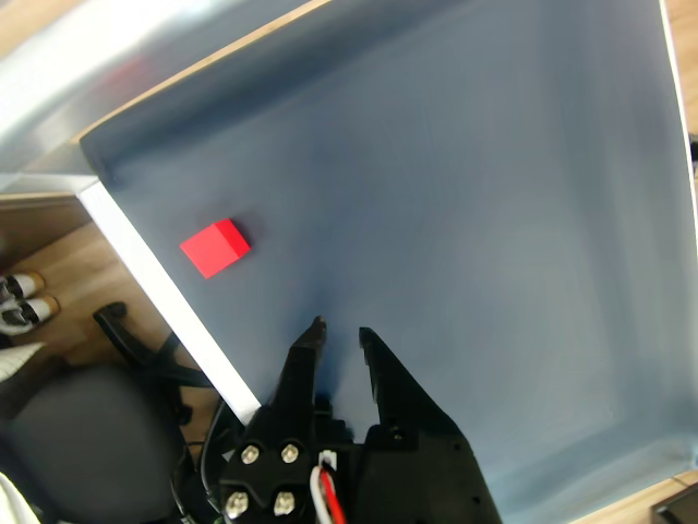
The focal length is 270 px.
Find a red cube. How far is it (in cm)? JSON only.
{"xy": [215, 248], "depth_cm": 16.7}
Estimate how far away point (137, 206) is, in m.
0.174
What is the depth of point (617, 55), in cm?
17.0
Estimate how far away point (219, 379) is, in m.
0.204
